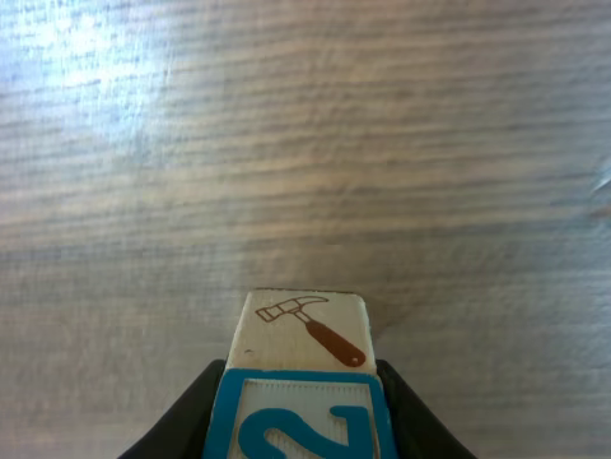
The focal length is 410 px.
Give me the depth of point column 283, row 319. Use mm.
approx. 92 millimeters
Compared to point column 582, row 83, how much farther from the lens is point column 504, row 358? Use mm.
approx. 27 millimeters
Guess how far point column 486, row 21 is from the lens. Use mm.
approx. 81 millimeters
i need the depth for point column 285, row 79
Use mm.
approx. 87 millimeters
Depth to point column 204, row 123, please. Use mm.
approx. 91 millimeters
